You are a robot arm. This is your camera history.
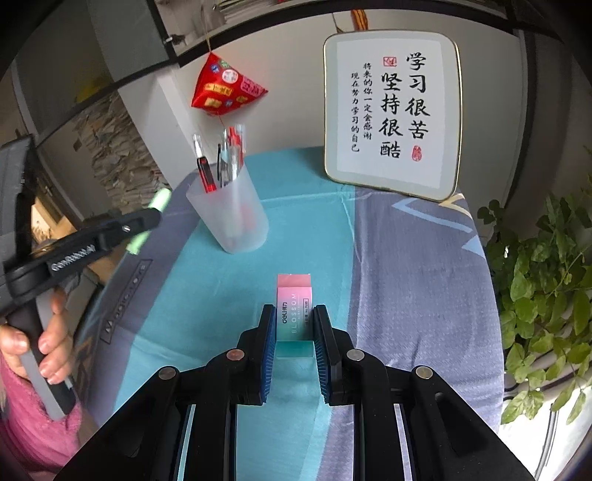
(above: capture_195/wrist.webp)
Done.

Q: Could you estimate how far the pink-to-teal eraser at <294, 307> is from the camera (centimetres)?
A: 12.0
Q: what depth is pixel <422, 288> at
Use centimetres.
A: 19.0
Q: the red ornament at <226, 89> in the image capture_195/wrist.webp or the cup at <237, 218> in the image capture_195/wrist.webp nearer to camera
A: cup
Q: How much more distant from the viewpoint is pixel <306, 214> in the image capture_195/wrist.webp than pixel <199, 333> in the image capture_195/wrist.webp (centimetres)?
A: 7.9
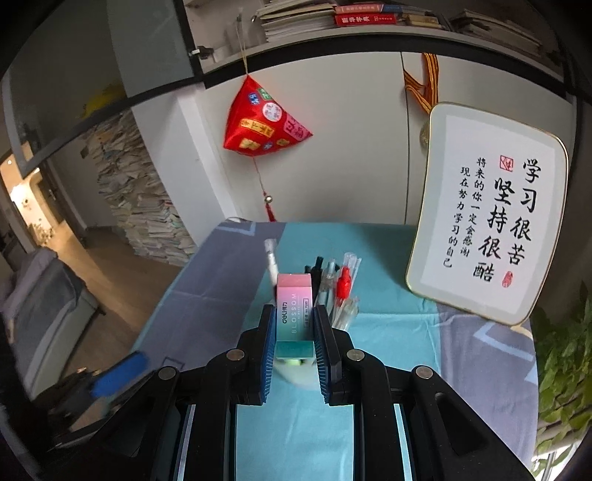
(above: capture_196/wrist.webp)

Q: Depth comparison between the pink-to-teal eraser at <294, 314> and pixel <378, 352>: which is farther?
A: pixel <378, 352>
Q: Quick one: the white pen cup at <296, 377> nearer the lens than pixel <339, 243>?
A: yes
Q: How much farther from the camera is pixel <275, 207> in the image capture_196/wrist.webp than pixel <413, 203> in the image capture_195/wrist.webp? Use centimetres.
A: 42.8
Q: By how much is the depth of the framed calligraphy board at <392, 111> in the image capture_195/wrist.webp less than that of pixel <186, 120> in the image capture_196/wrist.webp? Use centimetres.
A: 25.7
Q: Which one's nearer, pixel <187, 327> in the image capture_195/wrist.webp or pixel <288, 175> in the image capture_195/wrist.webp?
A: pixel <187, 327> in the image capture_195/wrist.webp
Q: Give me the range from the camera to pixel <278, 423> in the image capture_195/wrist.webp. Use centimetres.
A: 14.6
